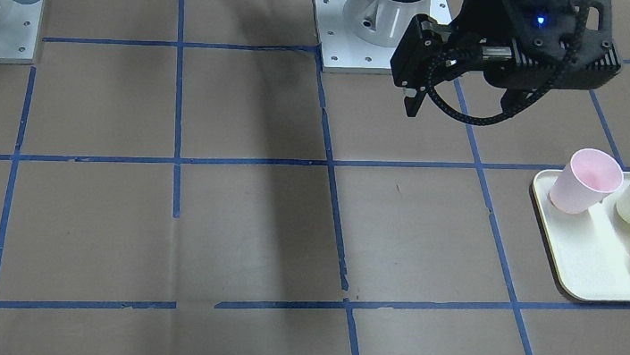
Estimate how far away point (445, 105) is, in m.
1.05
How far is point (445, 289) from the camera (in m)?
0.88
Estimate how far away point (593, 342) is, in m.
0.86
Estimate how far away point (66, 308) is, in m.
0.84
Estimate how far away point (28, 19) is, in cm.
109.1
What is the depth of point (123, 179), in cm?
95.0
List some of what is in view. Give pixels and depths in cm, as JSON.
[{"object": "pink plastic cup", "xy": [590, 174], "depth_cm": 94.0}, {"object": "cream plastic tray", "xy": [591, 251], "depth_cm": 92.1}]
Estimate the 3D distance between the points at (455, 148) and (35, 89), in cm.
69.5
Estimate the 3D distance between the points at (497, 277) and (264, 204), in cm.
35.1
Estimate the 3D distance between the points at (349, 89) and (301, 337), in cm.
44.9
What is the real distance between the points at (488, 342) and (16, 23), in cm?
91.4
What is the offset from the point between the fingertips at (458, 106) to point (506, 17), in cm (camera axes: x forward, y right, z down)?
-13.2, -1.6, -4.2
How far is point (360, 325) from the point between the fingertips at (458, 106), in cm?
37.2
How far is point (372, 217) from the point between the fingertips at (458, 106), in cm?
37.4
